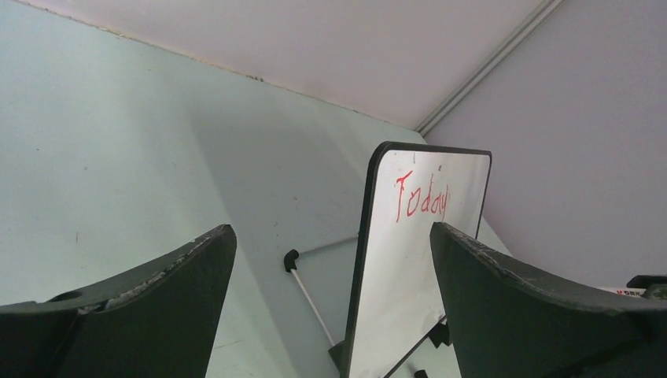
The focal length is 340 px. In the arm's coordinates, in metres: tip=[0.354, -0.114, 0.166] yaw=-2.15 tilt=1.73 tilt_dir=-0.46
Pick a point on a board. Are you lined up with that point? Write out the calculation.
Board: at (401, 268)
Where the gripper would land if lowered vertically: (196, 370)
Error right in the picture ≈ 0.112 m
Error up in the picture ≈ 0.075 m
Picture right, in the arm's axes = (cos(yaw), sin(yaw)) = (cos(-2.15), sin(-2.15)) = (-0.547, -0.837)
Picture up, in the arm's axes = (-sin(yaw), cos(yaw)) = (0.837, -0.547)
Move = error right × picture right + error up × picture up = 0.112 × (-0.547, -0.837) + 0.075 × (0.837, -0.547) = (0.002, -0.135) m
Target = tip + move = (0.354, -0.114) + (0.002, -0.135) = (0.356, -0.249) m
Distance to move = √(0.002² + (-0.135)²) = 0.135 m
Lined up (within 0.02 m)? 0.135 ≥ 0.02, so no
